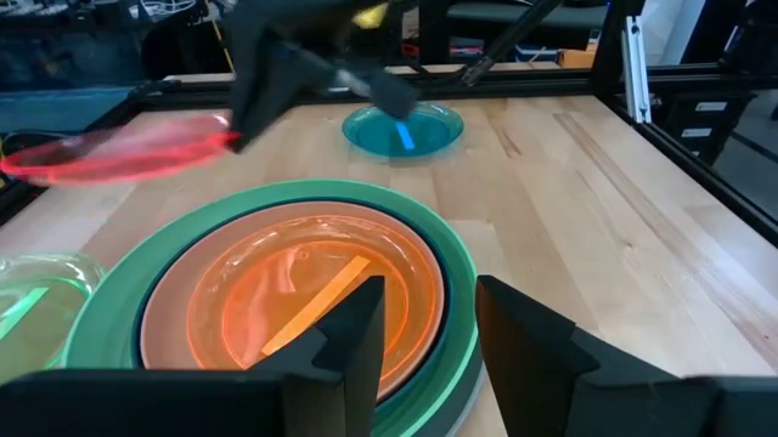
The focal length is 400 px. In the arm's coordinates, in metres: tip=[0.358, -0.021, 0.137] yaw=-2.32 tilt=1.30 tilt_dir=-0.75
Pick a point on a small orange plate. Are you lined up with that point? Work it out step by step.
Small orange plate: pixel (309, 298)
Spot straight below the gripper: below the picture
Offset right in the picture ≈ -0.068 m
Offset up in the picture ≈ 0.111 m
Picture right, in the arm's axes = (cos(yaw), sin(yaw)) = (cos(-2.32), sin(-2.32)) = (-0.681, -0.732)
Picture up, in the arm's axes = (-sin(yaw), cos(yaw)) = (0.732, -0.681)
Move = offset right * picture right + offset up * picture up = -0.068 * (-0.681, -0.732) + 0.111 * (0.732, -0.681) = (0.128, -0.026) m
Target = tip + move = (0.358, -0.021) + (0.128, -0.026) = (0.486, -0.047) m
Length of the move = sqrt(0.128^2 + (-0.026)^2) = 0.131 m
Lined up (within 0.02 m)? 0.131 >= 0.02, so no
